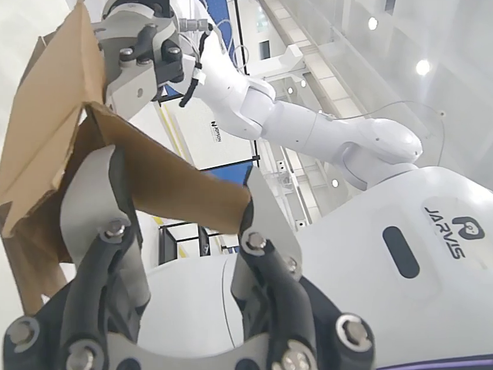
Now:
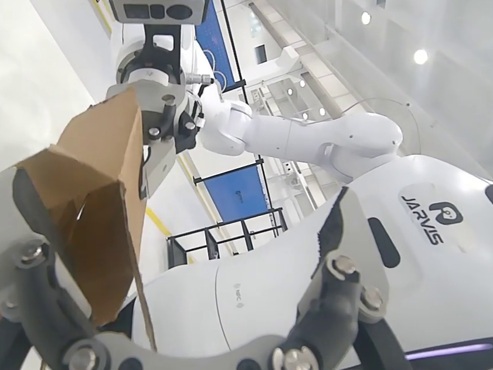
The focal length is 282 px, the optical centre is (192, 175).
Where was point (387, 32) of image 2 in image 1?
[392, 40]
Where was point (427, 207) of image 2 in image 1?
[450, 221]
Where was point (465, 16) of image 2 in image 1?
[471, 31]
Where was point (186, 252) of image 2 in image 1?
[176, 243]
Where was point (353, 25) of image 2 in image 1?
[360, 29]
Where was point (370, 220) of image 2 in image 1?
[388, 229]
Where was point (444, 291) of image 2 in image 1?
[461, 305]
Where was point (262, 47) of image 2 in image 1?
[266, 42]
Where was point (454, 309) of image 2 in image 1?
[469, 324]
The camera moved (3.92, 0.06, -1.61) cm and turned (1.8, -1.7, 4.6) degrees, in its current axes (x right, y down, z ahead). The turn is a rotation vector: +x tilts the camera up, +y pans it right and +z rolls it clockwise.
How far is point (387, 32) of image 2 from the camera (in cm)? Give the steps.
In image 1: (392, 40)
Lens distortion: too large to triangulate
Depth ≈ 409.4 cm
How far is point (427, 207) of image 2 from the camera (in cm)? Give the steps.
In image 1: (450, 221)
Lens distortion: too large to triangulate
Depth ≈ 32.8 cm
